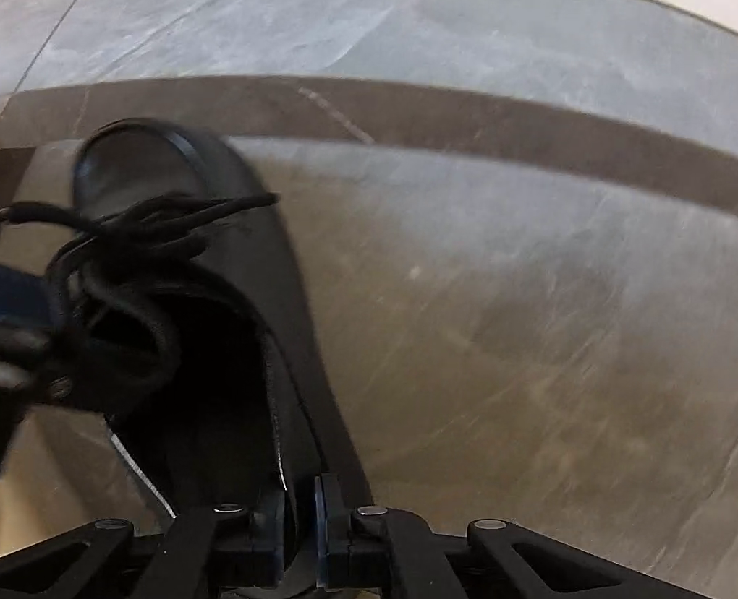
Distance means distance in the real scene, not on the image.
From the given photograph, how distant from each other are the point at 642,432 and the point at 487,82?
1.006 ft

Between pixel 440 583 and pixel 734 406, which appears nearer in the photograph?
pixel 440 583

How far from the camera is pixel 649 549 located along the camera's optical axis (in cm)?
28.0

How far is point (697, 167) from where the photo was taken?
41.2 centimetres

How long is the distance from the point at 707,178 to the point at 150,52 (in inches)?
20.68

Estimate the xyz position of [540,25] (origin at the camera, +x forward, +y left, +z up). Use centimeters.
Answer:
(43.7, -16.3, 25.3)

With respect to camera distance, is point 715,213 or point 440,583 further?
point 715,213

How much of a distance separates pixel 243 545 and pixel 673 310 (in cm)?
36.3

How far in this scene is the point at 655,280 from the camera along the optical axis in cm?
36.0

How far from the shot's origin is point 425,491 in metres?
0.294

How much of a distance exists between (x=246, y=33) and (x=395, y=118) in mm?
179

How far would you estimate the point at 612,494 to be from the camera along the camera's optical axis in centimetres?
29.5

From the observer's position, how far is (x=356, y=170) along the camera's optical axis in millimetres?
390

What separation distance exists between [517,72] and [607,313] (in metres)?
0.235

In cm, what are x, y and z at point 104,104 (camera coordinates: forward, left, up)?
(42.2, 23.0, 18.2)

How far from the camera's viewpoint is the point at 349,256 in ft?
1.173

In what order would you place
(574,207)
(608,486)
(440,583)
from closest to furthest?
(440,583) < (608,486) < (574,207)

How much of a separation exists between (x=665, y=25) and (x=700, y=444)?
36.8 cm

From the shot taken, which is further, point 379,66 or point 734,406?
point 379,66

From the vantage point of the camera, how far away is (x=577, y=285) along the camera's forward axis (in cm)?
35.6

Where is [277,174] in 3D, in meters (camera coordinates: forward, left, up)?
(0.386, 0.065, 0.092)

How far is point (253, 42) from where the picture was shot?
0.455 metres

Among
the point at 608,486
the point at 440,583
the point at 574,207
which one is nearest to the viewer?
the point at 440,583
